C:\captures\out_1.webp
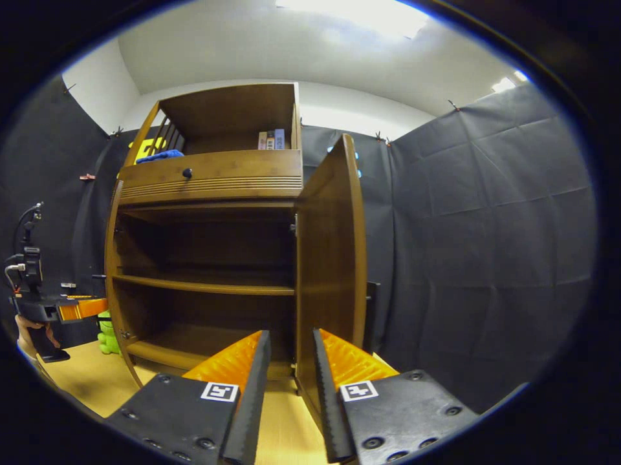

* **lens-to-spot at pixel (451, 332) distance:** 688 mm.
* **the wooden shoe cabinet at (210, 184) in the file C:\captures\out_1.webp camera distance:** 449 mm.
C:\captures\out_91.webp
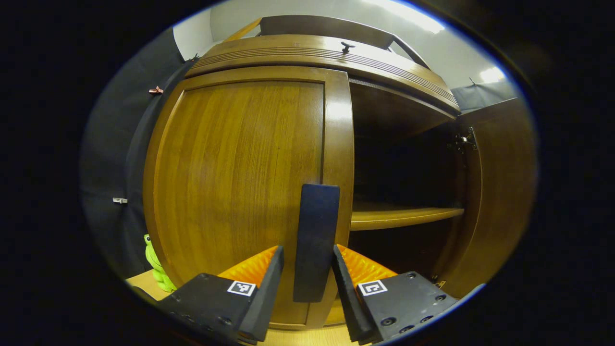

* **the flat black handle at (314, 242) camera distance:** 106 mm.
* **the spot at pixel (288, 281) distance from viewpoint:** 134 mm.
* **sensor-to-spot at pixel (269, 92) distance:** 151 mm.
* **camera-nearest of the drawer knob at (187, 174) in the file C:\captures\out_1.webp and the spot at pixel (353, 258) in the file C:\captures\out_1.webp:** The spot at pixel (353, 258) in the file C:\captures\out_1.webp.
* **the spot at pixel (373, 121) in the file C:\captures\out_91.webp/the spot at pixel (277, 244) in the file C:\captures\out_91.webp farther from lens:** The spot at pixel (373, 121) in the file C:\captures\out_91.webp.
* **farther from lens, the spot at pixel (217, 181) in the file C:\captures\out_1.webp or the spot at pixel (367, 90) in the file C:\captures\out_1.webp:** The spot at pixel (367, 90) in the file C:\captures\out_1.webp.
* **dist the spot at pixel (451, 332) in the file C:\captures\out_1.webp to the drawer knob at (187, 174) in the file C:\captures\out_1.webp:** 1222 mm.
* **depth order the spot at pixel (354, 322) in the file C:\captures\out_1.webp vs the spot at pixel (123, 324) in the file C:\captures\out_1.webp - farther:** The spot at pixel (123, 324) in the file C:\captures\out_1.webp.
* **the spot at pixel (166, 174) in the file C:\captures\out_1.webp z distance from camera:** 435 mm.
